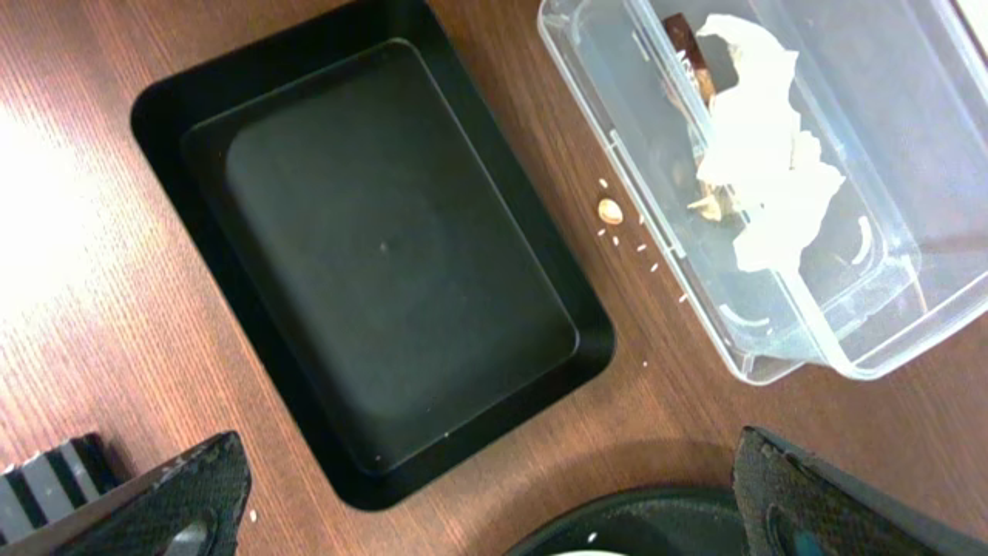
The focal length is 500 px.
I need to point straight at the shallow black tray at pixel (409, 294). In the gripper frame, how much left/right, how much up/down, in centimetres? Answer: left by 5.6 cm and down by 8.2 cm
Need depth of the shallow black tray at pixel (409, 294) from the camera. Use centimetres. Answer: about 32.9 cm
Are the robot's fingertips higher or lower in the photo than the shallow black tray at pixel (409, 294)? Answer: lower
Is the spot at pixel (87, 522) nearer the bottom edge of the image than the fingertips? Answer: yes
